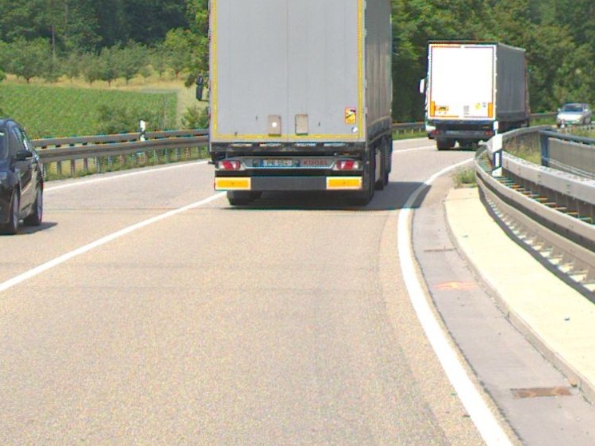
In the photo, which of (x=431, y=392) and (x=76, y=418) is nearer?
(x=76, y=418)

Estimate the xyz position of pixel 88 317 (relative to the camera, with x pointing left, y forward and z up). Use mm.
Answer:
(1577, 20681, -712)

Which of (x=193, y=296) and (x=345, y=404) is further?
(x=193, y=296)

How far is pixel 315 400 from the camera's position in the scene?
1507 centimetres

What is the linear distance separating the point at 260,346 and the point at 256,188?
2490 cm

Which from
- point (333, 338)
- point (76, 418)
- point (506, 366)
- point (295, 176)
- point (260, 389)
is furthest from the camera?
point (295, 176)

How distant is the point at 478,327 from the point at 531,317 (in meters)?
0.75

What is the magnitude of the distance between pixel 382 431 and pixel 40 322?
7123mm

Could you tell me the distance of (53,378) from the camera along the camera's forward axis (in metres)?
16.2

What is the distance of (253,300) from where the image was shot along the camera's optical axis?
2287cm

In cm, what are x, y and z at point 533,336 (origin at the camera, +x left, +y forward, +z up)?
(-167, 1938, -79)

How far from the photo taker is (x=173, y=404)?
1478 cm

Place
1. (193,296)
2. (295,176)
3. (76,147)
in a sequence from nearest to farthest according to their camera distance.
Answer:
1. (193,296)
2. (295,176)
3. (76,147)

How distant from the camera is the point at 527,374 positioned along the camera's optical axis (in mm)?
16748

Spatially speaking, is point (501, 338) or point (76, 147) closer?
point (501, 338)

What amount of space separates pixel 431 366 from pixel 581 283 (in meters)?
6.55

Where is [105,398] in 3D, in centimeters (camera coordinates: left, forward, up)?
(105, 1506, -96)

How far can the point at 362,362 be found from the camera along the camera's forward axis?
17.5 meters

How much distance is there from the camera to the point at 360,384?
16.0 m

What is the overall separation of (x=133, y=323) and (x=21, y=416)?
21.0ft

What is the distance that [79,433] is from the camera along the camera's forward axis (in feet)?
43.7

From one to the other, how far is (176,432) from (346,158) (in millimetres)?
30096

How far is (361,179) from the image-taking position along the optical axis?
4344 centimetres
